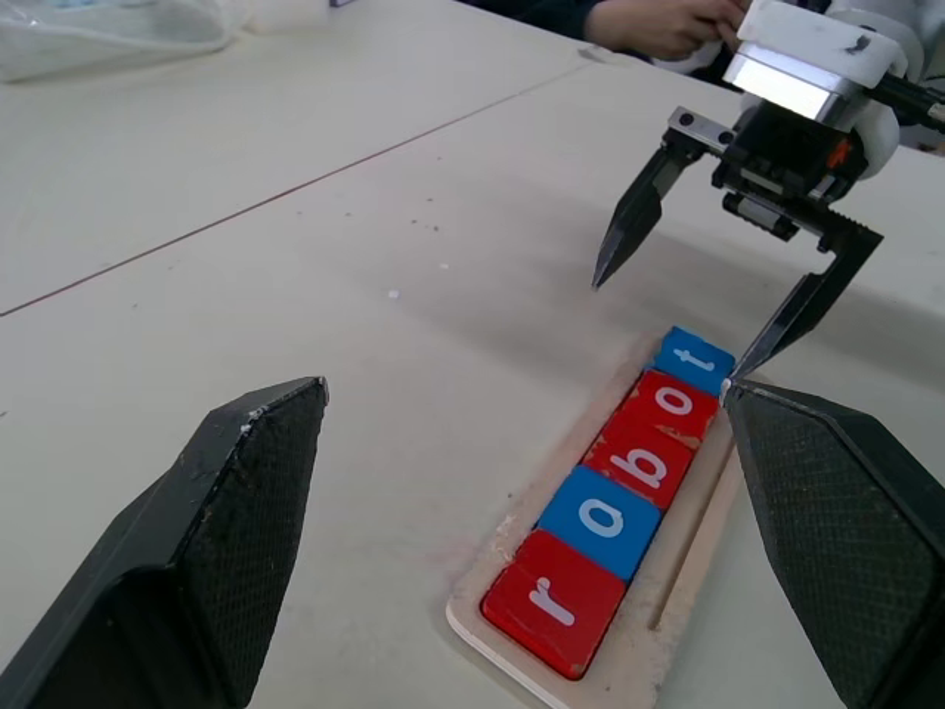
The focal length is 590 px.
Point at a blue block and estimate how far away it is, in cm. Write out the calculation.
Pixel: (595, 516)
Edges: (557, 493), (646, 548)
Apparent size = sqrt((646 - 557)^2 + (548 - 493)^2) = 105 px
True size: about 3.1 cm
Depth = focal length * true size / apparent size = 590 * 3.1 / 105 = 17.4 cm
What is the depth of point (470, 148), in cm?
37.6
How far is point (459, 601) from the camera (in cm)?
16.0
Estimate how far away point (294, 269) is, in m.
0.257
